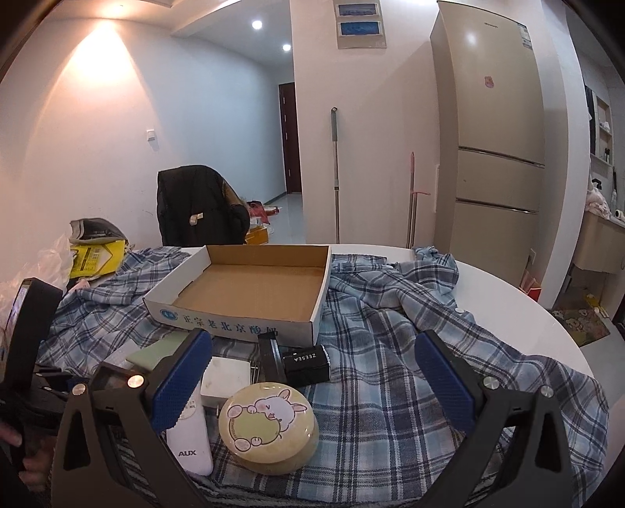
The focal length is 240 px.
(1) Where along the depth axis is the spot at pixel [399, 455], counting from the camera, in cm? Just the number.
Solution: 13.5
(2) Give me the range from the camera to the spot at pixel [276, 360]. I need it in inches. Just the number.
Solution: 8.1
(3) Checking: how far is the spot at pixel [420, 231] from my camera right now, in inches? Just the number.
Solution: 60.9
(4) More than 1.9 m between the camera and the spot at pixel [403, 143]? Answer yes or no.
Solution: No
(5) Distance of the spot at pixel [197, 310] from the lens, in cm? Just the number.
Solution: 31.9
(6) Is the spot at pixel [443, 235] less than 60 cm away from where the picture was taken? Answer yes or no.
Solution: No
